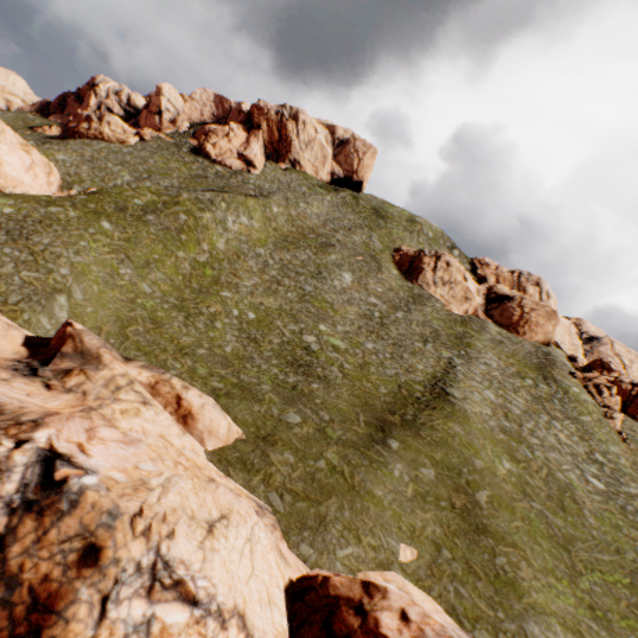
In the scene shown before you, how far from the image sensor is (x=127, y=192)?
150ft

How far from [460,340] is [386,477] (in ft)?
96.1

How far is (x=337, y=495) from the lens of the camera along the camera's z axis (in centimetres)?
2175

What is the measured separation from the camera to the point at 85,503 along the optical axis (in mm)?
9772

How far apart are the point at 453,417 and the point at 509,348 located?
79.5 feet

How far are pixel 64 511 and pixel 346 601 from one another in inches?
314

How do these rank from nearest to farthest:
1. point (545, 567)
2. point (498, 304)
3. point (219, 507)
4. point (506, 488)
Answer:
1. point (219, 507)
2. point (545, 567)
3. point (506, 488)
4. point (498, 304)

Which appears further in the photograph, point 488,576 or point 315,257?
point 315,257

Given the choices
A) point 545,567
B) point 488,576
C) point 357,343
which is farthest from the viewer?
point 357,343

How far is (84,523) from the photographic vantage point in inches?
376

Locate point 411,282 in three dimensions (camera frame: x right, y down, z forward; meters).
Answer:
(12.83, -4.93, 65.05)

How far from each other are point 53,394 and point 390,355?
99.0 ft

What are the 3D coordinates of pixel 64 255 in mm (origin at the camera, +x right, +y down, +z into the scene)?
(-18175, -4469, 30969)

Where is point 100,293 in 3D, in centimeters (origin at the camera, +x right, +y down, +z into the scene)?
(-1543, -177, 3060)

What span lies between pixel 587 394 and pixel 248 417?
39.8m

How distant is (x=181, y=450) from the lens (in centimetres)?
1933

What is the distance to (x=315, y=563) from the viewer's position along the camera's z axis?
17.5m

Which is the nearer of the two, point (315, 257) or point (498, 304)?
point (315, 257)

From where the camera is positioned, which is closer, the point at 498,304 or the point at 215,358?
the point at 215,358

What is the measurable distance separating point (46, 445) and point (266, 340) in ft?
88.0

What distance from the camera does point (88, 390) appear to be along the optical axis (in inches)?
737

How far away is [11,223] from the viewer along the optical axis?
105ft

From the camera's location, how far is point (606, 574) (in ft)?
79.4
